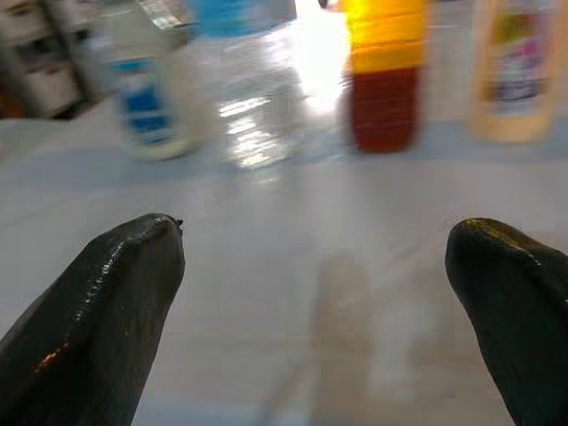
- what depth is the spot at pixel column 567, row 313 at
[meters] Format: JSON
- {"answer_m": 0.062}
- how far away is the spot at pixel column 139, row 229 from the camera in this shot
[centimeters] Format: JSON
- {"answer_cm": 8.3}
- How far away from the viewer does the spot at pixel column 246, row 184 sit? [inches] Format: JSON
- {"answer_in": 11.7}
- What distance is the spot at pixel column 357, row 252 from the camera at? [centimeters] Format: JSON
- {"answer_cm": 22.2}
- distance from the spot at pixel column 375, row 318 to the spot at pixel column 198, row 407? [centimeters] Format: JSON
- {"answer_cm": 8.2}
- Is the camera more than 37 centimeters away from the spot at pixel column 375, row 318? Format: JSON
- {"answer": false}
